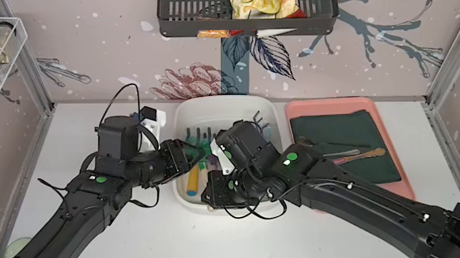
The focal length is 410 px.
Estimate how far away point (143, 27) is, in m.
1.10
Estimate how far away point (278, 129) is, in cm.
106.0
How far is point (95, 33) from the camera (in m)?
1.10
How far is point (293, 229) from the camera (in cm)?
94.7
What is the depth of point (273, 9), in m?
0.89
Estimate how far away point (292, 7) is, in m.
0.90
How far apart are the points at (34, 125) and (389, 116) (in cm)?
106.7
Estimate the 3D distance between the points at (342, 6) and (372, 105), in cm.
31.5
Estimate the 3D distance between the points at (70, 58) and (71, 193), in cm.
69.4
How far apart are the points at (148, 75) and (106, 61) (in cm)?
12.9
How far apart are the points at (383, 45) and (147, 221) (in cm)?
81.6
